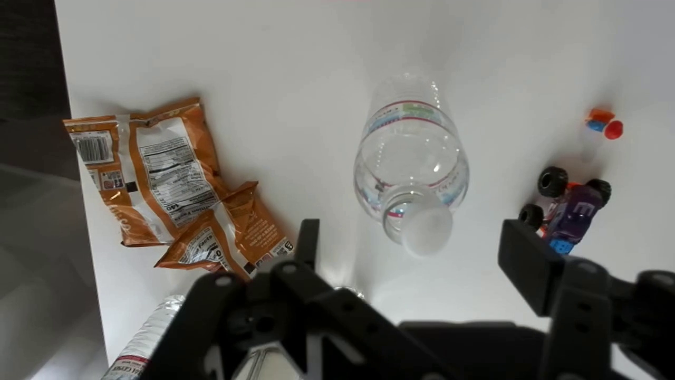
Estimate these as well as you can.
### Which of these two is further from the camera: point (330, 292), the white desk at (295, 64)? Reply in plain English.
The white desk at (295, 64) is the more distant one.

### Tell me how much more distant point (317, 29) is than the round white plastic cap at (428, 230). Use mm. Reply in plain English.
Close to 157 millimeters.

### Find the depth of point (316, 67). Use mm. Reply in plain English.
337 millimeters or so.

### Would you say point (633, 55) sits under 200 millimeters away from the camera? True or false?
false

